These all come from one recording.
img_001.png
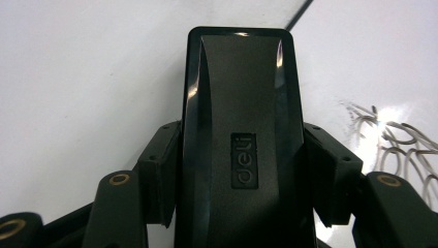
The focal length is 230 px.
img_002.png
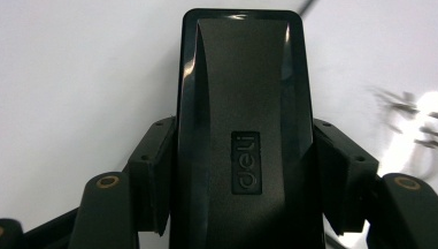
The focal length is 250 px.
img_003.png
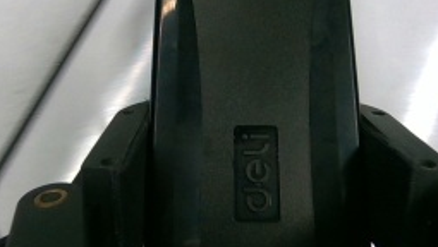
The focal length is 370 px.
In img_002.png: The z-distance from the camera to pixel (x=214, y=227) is 7.0 centimetres.
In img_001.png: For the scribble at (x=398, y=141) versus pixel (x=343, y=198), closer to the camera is pixel (x=343, y=198).
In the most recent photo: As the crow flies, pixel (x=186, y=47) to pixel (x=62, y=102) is 5.8 centimetres.
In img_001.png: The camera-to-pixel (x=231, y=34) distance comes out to 9.1 centimetres.
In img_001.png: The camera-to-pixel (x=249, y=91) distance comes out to 8.3 centimetres.
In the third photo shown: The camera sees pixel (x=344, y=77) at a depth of 8.0 centimetres.
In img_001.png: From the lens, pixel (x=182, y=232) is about 6.8 centimetres away.
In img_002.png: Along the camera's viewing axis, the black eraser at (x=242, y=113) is 7.9 centimetres out.
